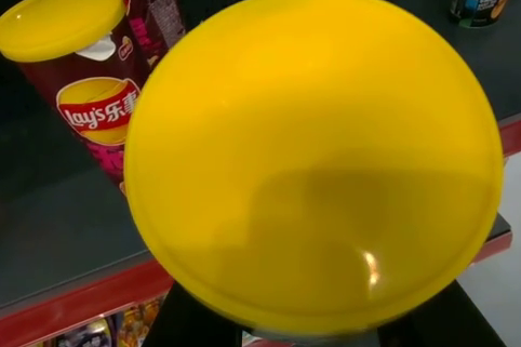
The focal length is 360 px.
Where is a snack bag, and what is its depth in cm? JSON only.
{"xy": [83, 345], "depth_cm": 71.8}
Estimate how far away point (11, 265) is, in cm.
35.9
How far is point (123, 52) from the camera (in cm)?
19.7
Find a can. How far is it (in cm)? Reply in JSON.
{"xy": [66, 37], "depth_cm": 17.6}
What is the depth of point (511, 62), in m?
0.436
